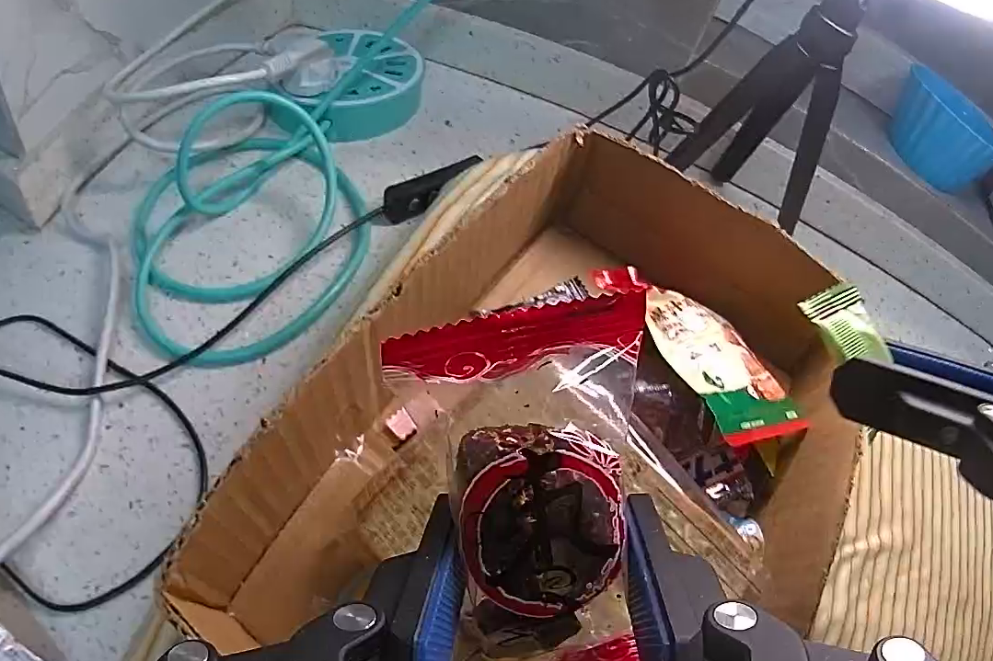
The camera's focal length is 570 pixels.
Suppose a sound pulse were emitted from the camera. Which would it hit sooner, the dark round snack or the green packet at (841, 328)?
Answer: the dark round snack
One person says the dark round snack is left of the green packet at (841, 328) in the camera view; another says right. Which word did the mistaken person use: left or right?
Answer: right
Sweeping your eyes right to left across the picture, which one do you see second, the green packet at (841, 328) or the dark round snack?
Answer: the dark round snack
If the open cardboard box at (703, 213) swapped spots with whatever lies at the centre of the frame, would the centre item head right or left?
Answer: right
